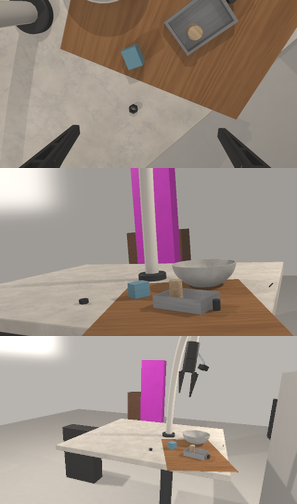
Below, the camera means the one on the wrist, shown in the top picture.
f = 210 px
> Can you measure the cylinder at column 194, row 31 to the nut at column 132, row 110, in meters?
~0.237 m
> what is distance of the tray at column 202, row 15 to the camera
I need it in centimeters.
~40.5 cm
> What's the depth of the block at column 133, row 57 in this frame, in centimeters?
~41.7 cm
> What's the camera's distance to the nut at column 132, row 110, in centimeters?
~49.8 cm
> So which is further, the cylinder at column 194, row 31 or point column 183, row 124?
point column 183, row 124
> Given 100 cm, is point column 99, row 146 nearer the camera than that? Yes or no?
yes
